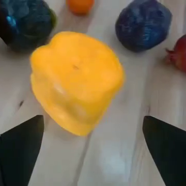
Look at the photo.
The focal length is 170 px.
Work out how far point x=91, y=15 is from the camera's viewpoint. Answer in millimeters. 239 mm
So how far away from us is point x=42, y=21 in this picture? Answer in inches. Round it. 6 in
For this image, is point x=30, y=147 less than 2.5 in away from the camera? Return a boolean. false
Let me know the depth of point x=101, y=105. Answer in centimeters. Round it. 13 cm
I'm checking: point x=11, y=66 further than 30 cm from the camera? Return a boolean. false
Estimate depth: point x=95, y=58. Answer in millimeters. 130 mm
